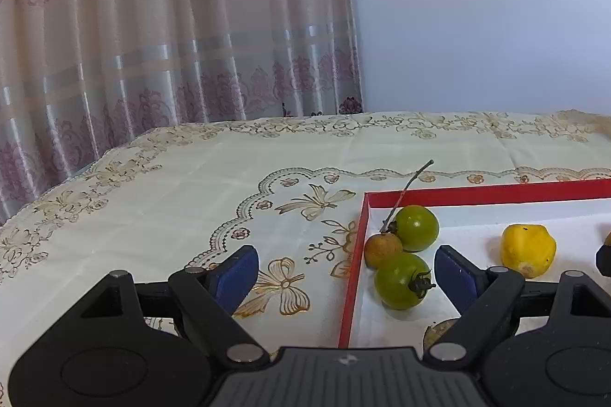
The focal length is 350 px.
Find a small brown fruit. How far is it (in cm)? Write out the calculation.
Pixel: (382, 247)
Edges: (365, 258), (397, 236)
Span in the image = √((397 − 365)² + (258 − 236)²) = 39 px
Actual span ≈ 2.6 cm
Distance from the camera = focal length × actual span ÷ span in the image = 350 × 2.6 ÷ 39 = 23.3 cm
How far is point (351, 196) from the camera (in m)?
0.348
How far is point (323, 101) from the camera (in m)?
1.281
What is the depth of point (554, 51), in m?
0.933
